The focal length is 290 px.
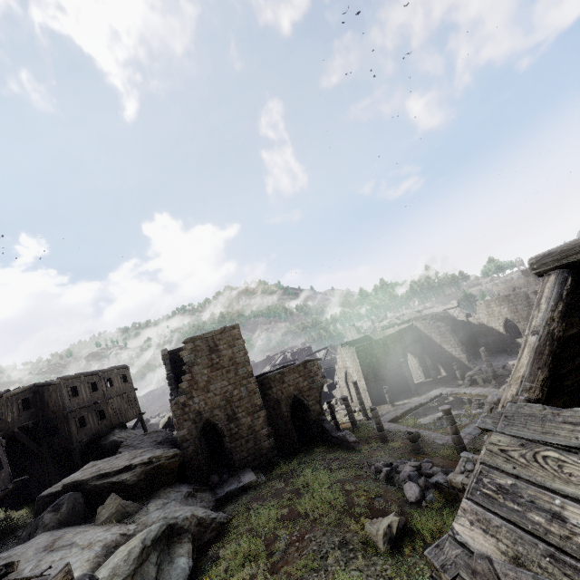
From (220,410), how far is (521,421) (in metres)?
19.8

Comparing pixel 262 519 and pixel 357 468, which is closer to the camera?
pixel 262 519

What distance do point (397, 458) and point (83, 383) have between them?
27468 mm

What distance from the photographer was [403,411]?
89.2ft

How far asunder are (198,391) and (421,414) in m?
20.1

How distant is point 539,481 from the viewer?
3.03 metres

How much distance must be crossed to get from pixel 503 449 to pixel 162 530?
1402cm

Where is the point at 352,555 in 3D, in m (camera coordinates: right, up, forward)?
(2.10, -8.87, 9.67)

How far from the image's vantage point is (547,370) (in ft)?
13.4

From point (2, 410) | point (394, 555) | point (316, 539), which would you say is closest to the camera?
point (394, 555)

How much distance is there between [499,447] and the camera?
3602 mm

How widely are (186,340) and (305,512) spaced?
42.9ft

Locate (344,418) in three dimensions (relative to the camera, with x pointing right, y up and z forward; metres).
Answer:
(6.04, -14.13, 31.95)

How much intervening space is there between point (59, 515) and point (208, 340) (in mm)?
11765

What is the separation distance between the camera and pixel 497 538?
2982 millimetres

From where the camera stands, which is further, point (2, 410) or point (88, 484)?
point (2, 410)

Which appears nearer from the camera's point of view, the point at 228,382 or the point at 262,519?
the point at 262,519

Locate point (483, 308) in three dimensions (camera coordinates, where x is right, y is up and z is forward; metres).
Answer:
(26.19, -2.51, 39.25)

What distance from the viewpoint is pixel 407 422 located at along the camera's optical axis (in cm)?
2558

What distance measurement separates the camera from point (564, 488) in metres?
2.83

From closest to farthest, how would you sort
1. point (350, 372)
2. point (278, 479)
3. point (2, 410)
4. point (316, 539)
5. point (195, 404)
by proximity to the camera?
1. point (316, 539)
2. point (278, 479)
3. point (195, 404)
4. point (2, 410)
5. point (350, 372)

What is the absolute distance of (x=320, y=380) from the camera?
24.4m

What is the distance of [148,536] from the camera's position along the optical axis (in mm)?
11305
